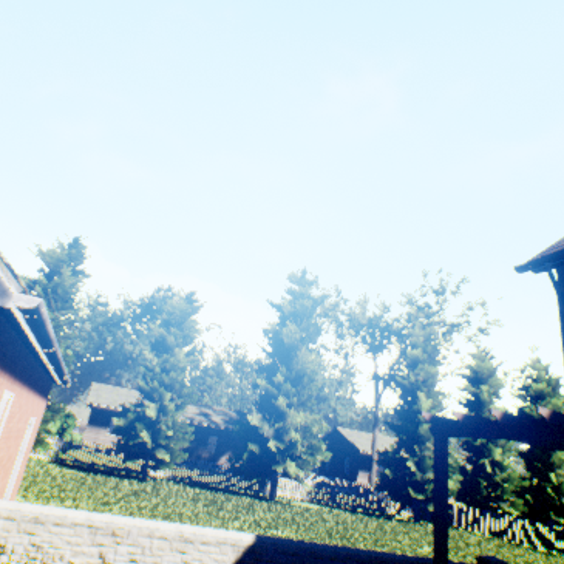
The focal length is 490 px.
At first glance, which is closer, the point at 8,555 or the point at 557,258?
the point at 8,555

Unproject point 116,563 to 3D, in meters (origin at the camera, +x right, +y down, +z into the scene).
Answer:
(-2.77, 4.57, 8.84)

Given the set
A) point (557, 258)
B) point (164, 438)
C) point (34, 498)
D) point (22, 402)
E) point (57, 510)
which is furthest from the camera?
point (164, 438)

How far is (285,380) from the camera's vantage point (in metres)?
31.3

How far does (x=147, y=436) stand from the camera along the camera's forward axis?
27.3 meters

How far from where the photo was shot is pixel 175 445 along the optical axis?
27832mm

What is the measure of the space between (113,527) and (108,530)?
3.2 inches

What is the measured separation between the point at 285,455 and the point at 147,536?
20843mm

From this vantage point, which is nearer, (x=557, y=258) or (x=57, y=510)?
(x=57, y=510)

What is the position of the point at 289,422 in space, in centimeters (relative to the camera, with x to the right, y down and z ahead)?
(38, 812, 3104)

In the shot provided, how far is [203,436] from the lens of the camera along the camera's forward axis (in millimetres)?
53400

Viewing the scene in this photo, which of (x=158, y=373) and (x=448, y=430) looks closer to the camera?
(x=448, y=430)

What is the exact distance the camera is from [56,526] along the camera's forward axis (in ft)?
28.3

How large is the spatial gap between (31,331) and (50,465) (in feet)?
77.4

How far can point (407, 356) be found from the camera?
118ft

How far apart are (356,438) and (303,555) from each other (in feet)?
170

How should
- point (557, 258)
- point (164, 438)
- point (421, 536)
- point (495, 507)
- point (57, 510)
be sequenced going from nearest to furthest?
1. point (57, 510)
2. point (557, 258)
3. point (421, 536)
4. point (164, 438)
5. point (495, 507)

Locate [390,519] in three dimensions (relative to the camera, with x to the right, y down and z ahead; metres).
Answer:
(6.21, 13.53, 31.30)

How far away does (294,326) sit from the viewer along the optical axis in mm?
31581

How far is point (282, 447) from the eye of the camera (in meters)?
28.7

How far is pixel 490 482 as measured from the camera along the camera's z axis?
1445 inches

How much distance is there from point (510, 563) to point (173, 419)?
1674 cm

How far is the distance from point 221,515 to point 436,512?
42.7 feet
